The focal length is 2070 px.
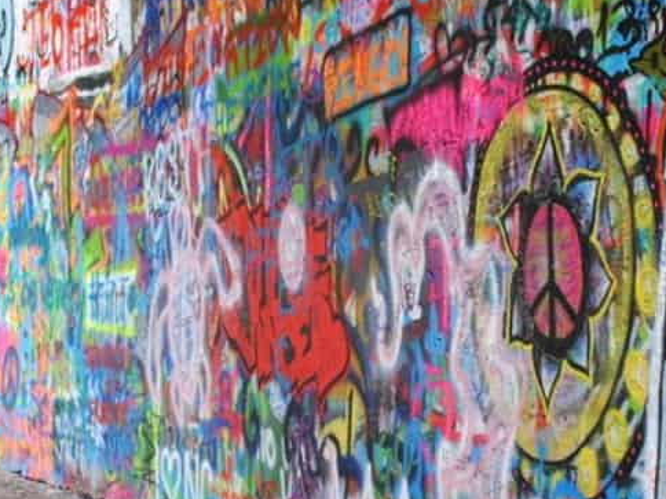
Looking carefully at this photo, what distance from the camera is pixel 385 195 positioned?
24.6ft

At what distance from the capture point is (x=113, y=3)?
1087 centimetres

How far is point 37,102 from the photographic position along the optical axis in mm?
12387

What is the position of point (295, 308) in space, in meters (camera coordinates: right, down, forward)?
(-0.15, 0.24, 8.40)

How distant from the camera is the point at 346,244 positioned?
25.9 ft

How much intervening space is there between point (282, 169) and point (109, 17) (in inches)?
108

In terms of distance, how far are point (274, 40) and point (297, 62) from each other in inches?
11.3

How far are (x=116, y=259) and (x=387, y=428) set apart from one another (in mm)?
3690

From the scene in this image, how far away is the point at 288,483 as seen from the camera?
847 centimetres

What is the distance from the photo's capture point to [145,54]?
10.3 m

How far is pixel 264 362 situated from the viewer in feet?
28.8

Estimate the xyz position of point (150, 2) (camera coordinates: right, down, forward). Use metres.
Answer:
(-0.90, -1.22, 10.23)

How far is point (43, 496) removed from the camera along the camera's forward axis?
38.6 ft

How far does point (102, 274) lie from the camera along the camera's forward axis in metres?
11.1

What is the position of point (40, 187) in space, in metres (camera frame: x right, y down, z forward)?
(-1.72, -0.37, 12.33)

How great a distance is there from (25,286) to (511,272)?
6.67 meters
